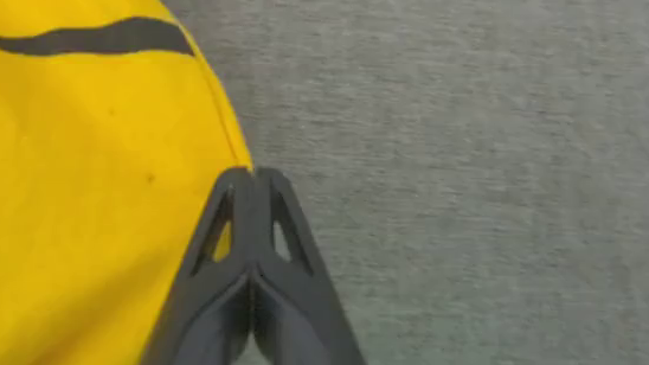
By what amount is the spot at pixel (x=381, y=20) deeper than the spot at pixel (x=171, y=175)? Give it in m.
=> by 0.039m
The spot at pixel (x=493, y=46) or the spot at pixel (x=149, y=173), farther from camera?
=> The spot at pixel (x=493, y=46), by depth.
How much extra distance from the camera does the spot at pixel (x=364, y=287) have compared with the spot at pixel (x=180, y=175)? Give it in m.
=> Close to 0.022m.
What's the distance from my viewpoint to the spot at pixel (x=205, y=167)? Give it in m.
=> About 0.129m.
How far is it from the spot at pixel (x=149, y=173) over to the spot at pixel (x=493, y=46)? Give it in m.
=> Roughly 0.106m.
